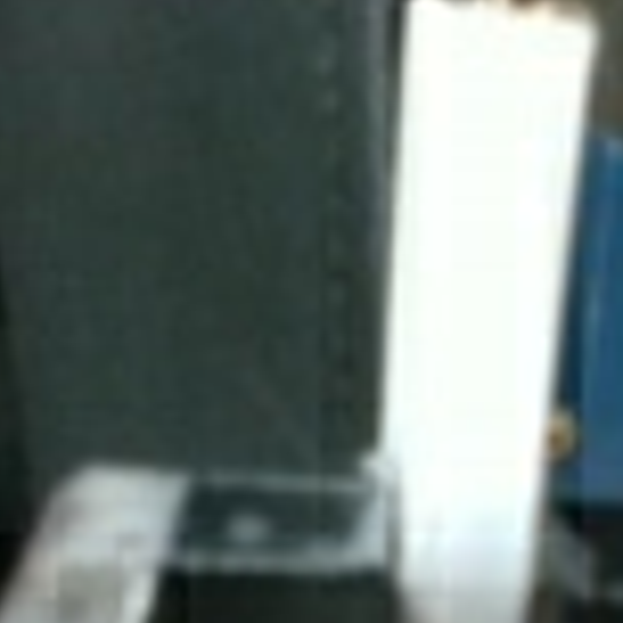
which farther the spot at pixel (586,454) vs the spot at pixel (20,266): The spot at pixel (586,454).
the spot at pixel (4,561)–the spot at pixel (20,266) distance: 5.6 inches.
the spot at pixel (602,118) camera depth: 27.2 inches.
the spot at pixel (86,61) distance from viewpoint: 9.4 inches.
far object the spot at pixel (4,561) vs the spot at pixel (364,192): The spot at pixel (4,561).
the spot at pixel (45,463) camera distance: 9.8 inches.
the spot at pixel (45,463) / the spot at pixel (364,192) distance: 3.3 inches.
